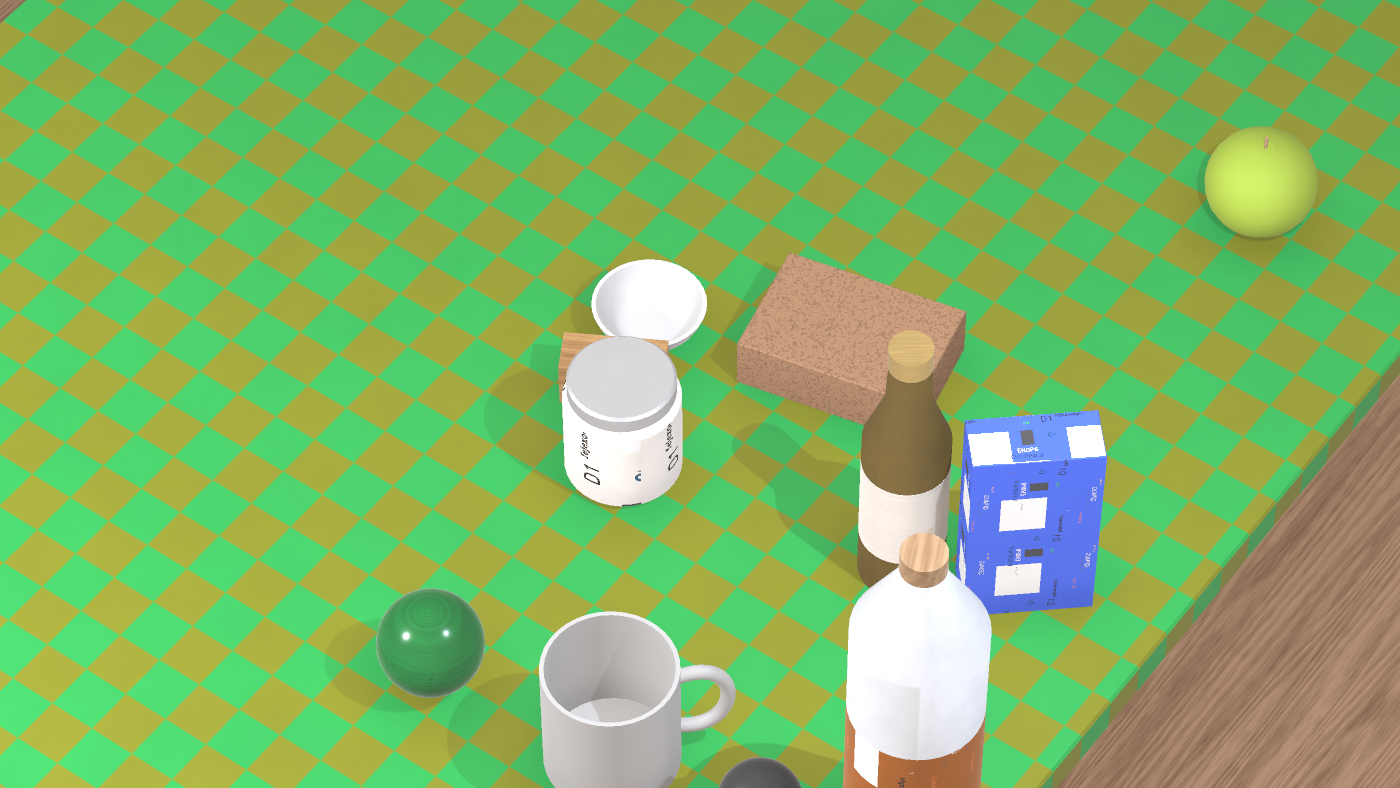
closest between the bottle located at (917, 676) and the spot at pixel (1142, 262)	the bottle located at (917, 676)
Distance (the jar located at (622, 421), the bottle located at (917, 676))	1.3 ft
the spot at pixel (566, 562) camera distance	10.9 ft
